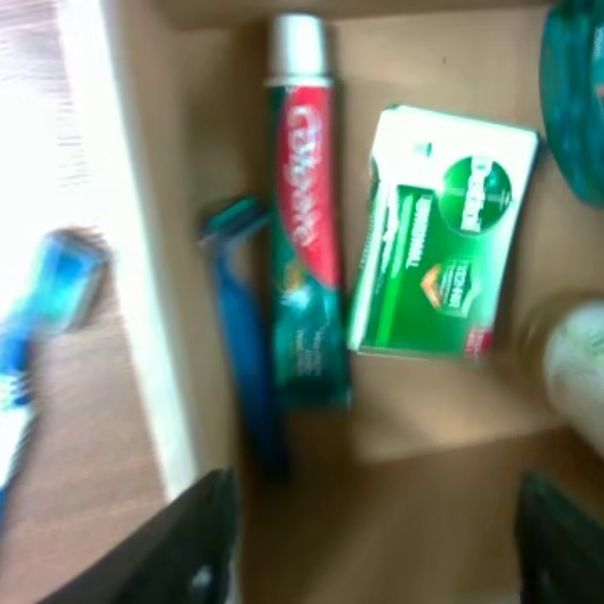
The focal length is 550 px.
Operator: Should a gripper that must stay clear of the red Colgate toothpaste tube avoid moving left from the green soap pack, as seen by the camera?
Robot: yes
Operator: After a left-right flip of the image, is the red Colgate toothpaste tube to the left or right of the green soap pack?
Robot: right
